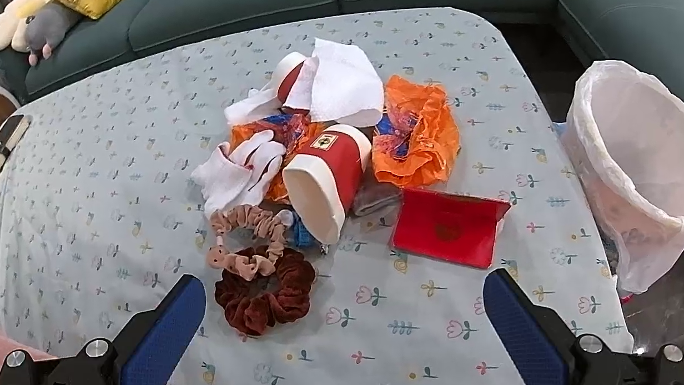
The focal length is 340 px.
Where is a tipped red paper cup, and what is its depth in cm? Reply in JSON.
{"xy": [326, 179], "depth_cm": 24.8}
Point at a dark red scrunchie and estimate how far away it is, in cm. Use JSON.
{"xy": [265, 296], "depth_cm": 25.8}
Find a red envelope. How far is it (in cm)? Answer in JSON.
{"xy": [445, 227], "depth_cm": 29.1}
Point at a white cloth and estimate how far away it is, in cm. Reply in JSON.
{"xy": [237, 171], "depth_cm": 32.6}
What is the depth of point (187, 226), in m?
0.33
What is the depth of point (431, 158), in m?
0.29
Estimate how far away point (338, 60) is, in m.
0.39
